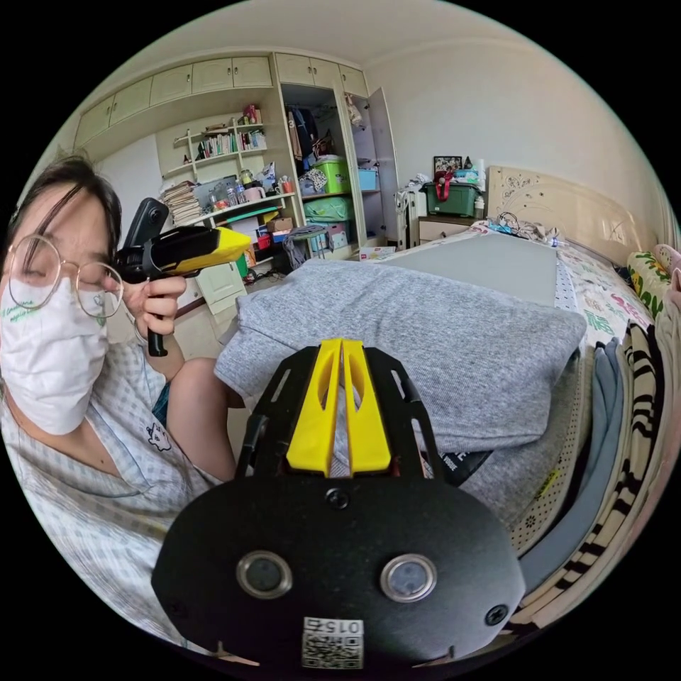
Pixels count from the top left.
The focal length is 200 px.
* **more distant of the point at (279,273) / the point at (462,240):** the point at (279,273)
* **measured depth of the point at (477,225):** 119.3 centimetres
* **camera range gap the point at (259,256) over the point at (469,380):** 191.2 centimetres
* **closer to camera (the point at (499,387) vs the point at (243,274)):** the point at (499,387)
